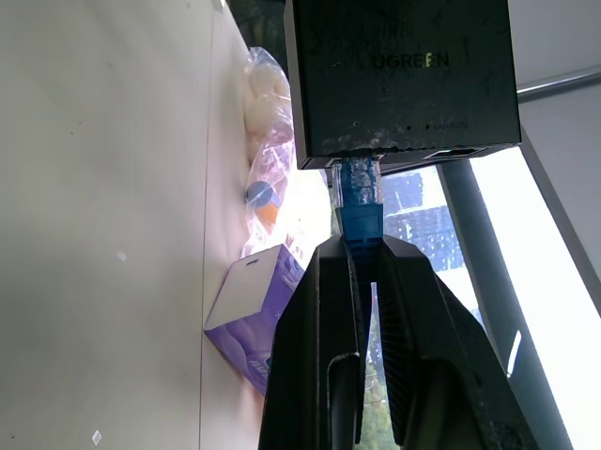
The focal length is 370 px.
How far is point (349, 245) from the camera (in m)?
0.090
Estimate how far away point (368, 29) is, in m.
0.081
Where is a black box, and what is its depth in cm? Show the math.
Location: (406, 82)
Endpoints: (291, 84), (514, 82)
Apparent size = √((514 - 291)² + (84 - 82)²) = 223 px
Real size ≈ 5.1 cm
Depth = focal length × real size / apparent size = 370 × 5.1 / 223 = 8.5 cm
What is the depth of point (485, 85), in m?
0.083
